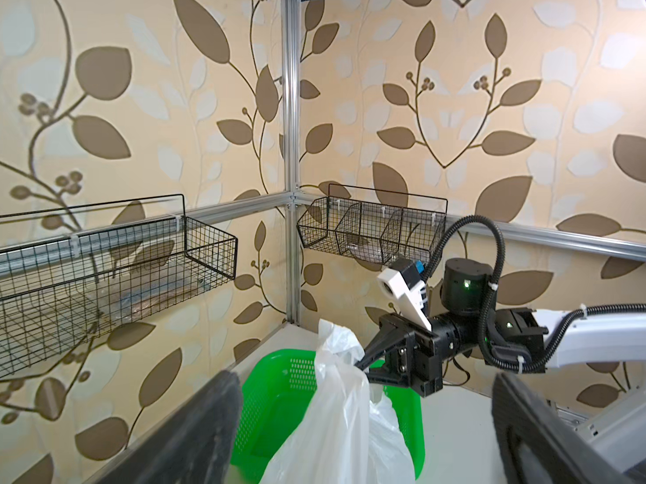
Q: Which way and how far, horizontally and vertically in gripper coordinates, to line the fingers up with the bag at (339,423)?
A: Go 0.7 in left and 4.6 in down.
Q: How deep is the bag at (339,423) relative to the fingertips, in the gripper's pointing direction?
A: About 2.2 in along the axis.
